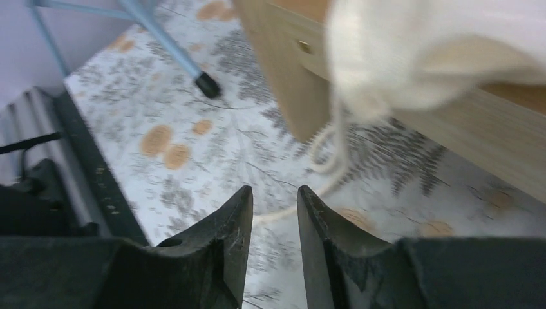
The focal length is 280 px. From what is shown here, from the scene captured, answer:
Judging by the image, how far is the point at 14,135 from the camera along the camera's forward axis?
15.35 inches

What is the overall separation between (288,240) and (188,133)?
6.09 inches

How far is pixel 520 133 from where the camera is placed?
8.4cm

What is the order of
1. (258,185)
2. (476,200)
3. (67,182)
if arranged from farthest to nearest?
(67,182), (258,185), (476,200)

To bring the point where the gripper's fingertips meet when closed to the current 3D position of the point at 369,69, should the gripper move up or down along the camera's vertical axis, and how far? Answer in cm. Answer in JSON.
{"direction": "up", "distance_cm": 4.7}

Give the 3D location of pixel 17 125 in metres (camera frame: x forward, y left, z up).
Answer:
(0.403, 0.378, 0.047)

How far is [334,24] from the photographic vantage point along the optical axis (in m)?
0.098

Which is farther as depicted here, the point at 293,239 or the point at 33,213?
the point at 33,213

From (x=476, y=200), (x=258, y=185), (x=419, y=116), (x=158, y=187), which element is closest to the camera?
(x=419, y=116)

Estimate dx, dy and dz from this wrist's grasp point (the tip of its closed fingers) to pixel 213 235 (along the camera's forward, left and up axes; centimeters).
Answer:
(-6.8, 1.7, -0.4)

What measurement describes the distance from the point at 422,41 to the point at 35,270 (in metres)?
0.096

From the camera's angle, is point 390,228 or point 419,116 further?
point 390,228

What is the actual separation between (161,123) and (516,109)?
29.9 centimetres

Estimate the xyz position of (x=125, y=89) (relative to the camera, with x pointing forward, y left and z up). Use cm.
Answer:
(36.0, 19.6, 8.8)

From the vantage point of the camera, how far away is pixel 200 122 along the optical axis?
286mm

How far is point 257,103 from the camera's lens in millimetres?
274

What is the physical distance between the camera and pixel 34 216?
0.797 ft

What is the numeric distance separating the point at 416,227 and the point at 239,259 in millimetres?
129

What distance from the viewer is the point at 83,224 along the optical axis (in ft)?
0.875

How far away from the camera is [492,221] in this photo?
166 mm

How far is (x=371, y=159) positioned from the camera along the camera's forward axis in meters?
0.209

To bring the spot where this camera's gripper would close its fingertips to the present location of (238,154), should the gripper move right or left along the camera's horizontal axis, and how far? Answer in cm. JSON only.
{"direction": "left", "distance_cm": 3.2}

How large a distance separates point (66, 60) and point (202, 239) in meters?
0.513

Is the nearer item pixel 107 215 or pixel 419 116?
pixel 419 116

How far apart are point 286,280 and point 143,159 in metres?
0.192

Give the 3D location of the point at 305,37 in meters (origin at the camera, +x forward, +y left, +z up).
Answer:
(0.141, -0.015, 0.061)

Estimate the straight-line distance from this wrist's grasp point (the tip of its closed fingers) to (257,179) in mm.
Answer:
83
